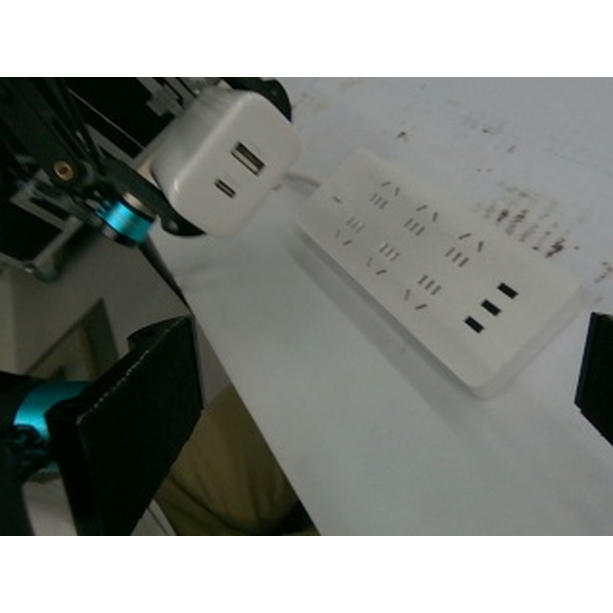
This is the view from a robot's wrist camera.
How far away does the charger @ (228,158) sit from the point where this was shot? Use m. Approx. 0.138 m.
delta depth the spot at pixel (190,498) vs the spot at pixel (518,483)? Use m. Approx. 0.247 m.
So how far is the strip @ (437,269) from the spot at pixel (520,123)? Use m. Approx. 0.151 m.
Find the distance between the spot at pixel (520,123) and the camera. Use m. Approx. 0.308 m.
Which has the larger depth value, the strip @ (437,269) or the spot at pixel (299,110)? The spot at pixel (299,110).
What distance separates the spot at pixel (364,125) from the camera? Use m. Approx. 0.400 m.
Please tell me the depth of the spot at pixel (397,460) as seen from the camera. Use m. Approx. 0.256 m.
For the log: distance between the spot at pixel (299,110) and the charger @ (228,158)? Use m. Approx. 0.369 m.
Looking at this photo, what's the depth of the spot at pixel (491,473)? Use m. Approx. 0.225 m.
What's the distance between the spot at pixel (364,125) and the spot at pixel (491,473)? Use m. Approx. 0.325 m.
